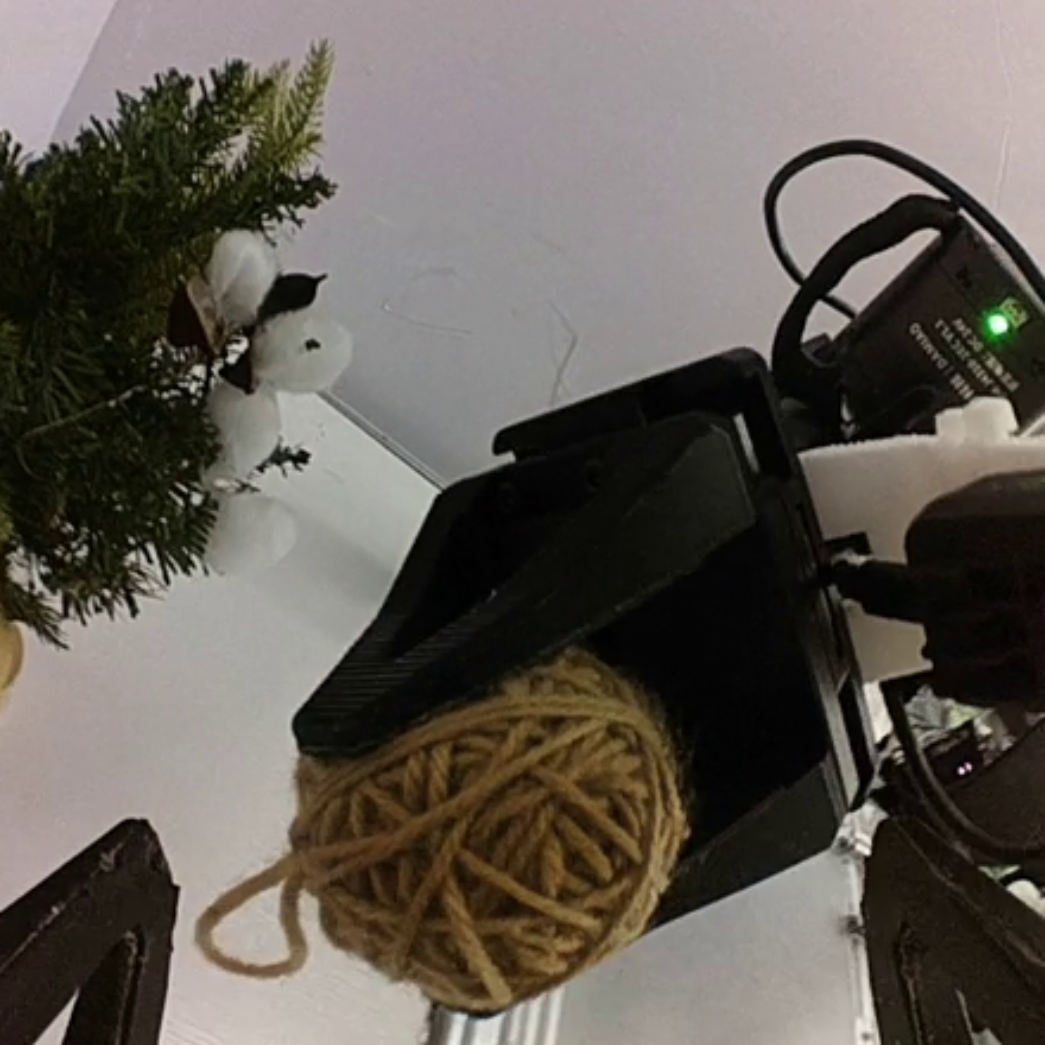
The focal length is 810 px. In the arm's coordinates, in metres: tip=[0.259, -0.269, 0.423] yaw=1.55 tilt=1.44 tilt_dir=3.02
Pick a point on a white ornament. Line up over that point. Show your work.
White ornament: at (250, 369)
Spot straight below the gripper: (521, 880)
Gap right in the image ≈ -0.059 m
Gap up in the image ≈ 0.177 m
Image right, in the arm's axes = (cos(yaw), sin(yaw)) = (cos(1.55), sin(1.55)) = (0.021, 1.000)
Image up, in the arm's axes = (-sin(yaw), cos(yaw)) = (-1.000, 0.021)
Move = gap right × image right + gap up × image up = -0.059 × (0.021, 1.000) + 0.177 × (-1.000, 0.021) = (-0.178, -0.055) m
New position = tip + move = (0.259, -0.269) + (-0.178, -0.055) = (0.081, -0.324) m
Distance to move = √((-0.178)² + (-0.055)²) = 0.186 m
Lined up to begin with (within 0.02 m)? 0.186 ≥ 0.02, so no
